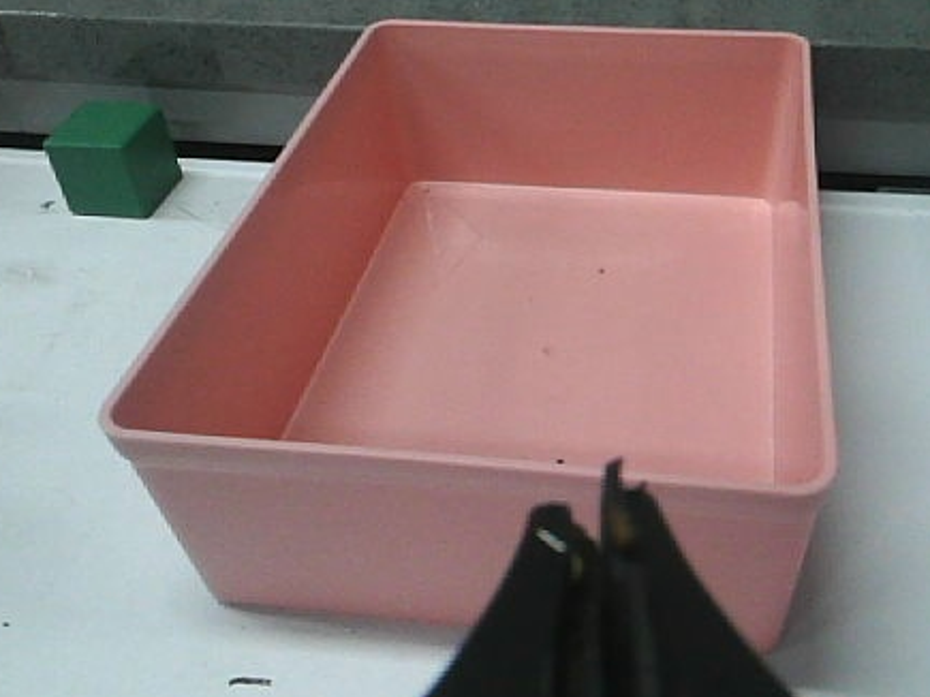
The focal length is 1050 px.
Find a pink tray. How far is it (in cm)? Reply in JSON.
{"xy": [479, 531], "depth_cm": 35.3}
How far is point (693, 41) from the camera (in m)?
0.56
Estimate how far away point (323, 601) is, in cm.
40.0
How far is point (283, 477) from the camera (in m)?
0.35
